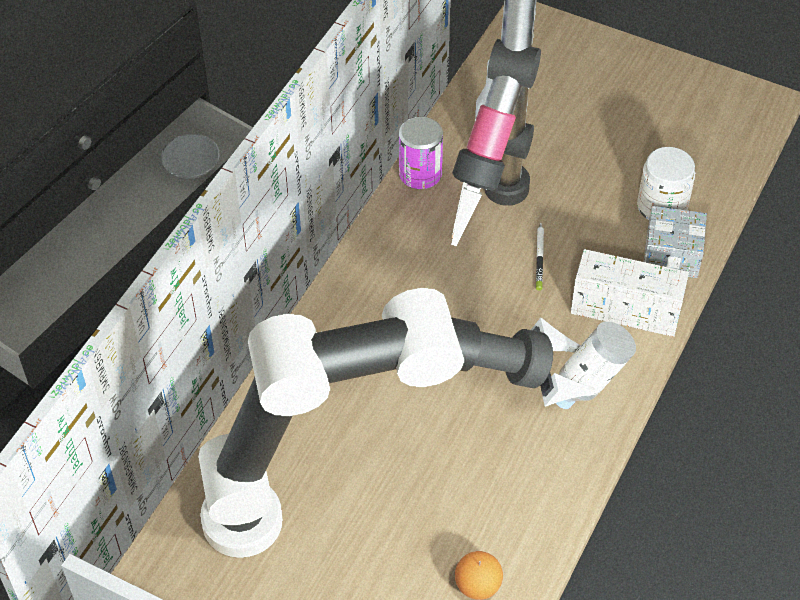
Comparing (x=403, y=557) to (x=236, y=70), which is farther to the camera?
(x=236, y=70)

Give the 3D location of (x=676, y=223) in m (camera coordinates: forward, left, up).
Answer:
(2.560, -0.452, 0.125)

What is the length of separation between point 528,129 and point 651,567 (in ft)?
3.12

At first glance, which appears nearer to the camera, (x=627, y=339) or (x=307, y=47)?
(x=627, y=339)

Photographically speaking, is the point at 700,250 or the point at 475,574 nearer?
the point at 475,574

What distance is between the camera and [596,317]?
8.277ft

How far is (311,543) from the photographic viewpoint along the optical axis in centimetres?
228.6

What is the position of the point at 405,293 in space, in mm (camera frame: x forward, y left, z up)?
(2069, -7, 9)

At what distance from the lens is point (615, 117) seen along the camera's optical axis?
2.79 m

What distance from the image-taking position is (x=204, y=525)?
2267 mm

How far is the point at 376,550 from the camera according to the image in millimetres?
2279

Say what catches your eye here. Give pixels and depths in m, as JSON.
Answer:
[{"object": "box", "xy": [629, 292], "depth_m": 2.449}, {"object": "can", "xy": [420, 152], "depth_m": 2.614}]

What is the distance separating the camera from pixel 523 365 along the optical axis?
2.12 metres

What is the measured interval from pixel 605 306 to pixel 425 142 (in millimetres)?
411

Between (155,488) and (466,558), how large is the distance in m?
0.67

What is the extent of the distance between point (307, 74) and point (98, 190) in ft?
2.77

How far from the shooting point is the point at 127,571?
226.0 cm

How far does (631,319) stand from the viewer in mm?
2501
